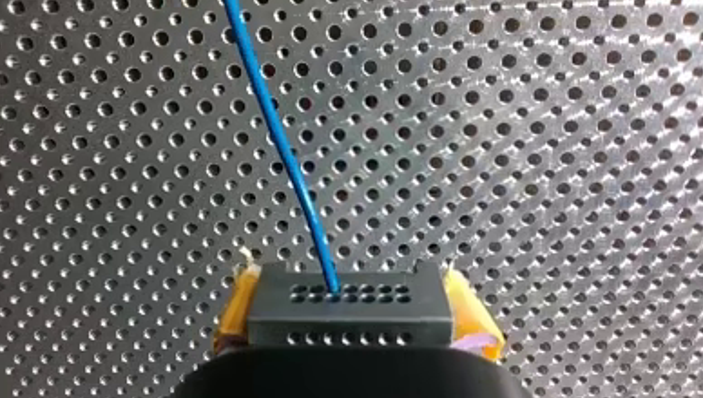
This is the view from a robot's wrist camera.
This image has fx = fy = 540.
- point column 548, row 373–the black connector near column 346, row 321 distance (mm): 345
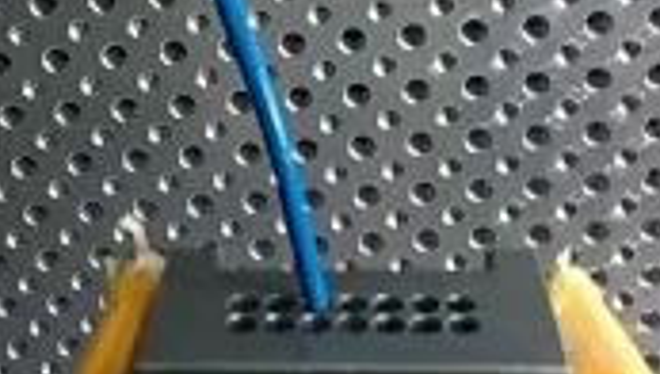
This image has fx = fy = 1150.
- point column 368, row 223–point column 524, row 78 distance (mm): 78
